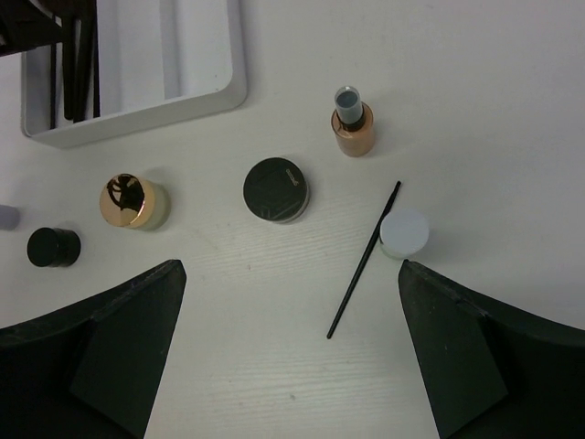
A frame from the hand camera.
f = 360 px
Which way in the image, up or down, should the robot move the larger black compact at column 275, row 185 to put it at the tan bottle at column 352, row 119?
up
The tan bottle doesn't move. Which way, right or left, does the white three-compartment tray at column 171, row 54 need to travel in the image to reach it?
right
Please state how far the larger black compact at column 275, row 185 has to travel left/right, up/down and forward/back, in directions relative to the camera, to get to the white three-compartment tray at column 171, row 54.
4.8 inches left / 6.2 inches up / 2.5 inches forward
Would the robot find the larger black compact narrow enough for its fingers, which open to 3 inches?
yes
